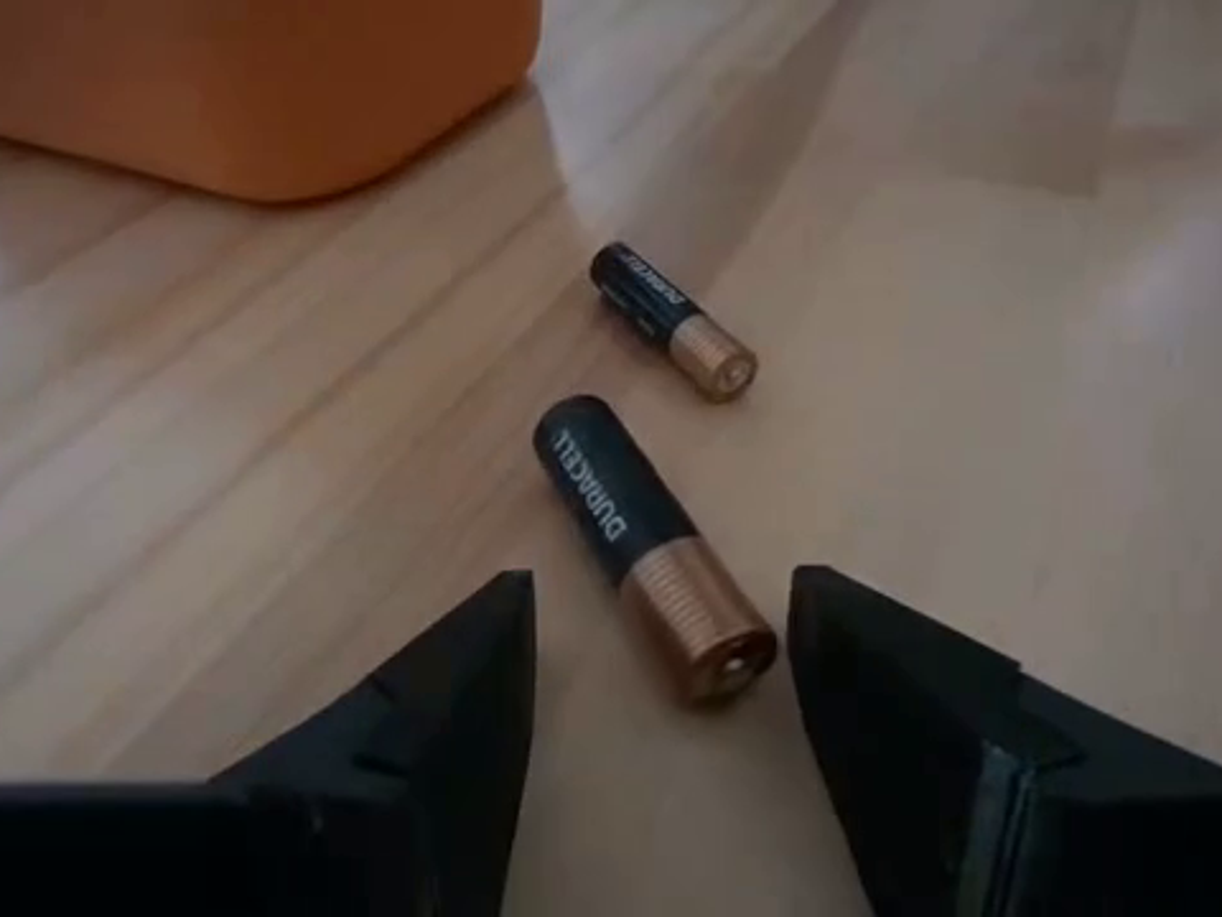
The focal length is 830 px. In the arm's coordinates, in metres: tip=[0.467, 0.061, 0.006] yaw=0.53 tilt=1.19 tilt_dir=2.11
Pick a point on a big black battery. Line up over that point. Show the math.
Big black battery: pixel (647, 551)
Spot straight below the gripper: (654, 609)
Gap right in the image ≈ 0.000 m
Gap up in the image ≈ 0.001 m
Image right, in the arm's axes = (cos(yaw), sin(yaw)) = (cos(0.53), sin(0.53)) = (0.863, 0.506)
Image up, in the arm's axes = (-sin(yaw), cos(yaw)) = (-0.506, 0.863)
Move = gap right * image right + gap up * image up = 0.000 * (0.863, 0.506) + 0.001 * (-0.506, 0.863) = (-0.001, 0.001) m
Goal = tip + move = (0.467, 0.061) + (-0.001, 0.001) = (0.466, 0.062) m
Length of the move = sqrt((-0.001)^2 + 0.001^2) = 0.001 m
Lined up before moving (within 0.02 m)? 0.001 < 0.02, so yes
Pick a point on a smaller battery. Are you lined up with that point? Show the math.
Smaller battery: pixel (673, 322)
Spot straight below the gripper: (654, 609)
Gap right in the image ≈ 0.007 m
Gap up in the image ≈ 0.056 m
Image right, in the arm's axes = (cos(yaw), sin(yaw)) = (cos(0.53), sin(0.53)) = (0.863, 0.506)
Image up, in the arm's axes = (-sin(yaw), cos(yaw)) = (-0.506, 0.863)
Move = gap right * image right + gap up * image up = 0.007 * (0.863, 0.506) + 0.056 * (-0.506, 0.863) = (-0.022, 0.052) m
Goal = tip + move = (0.467, 0.061) + (-0.022, 0.052) = (0.445, 0.113) m
Length of the move = sqrt((-0.022)^2 + 0.052^2) = 0.056 m
Lined up (within 0.02 m)? 0.056 >= 0.02, so no
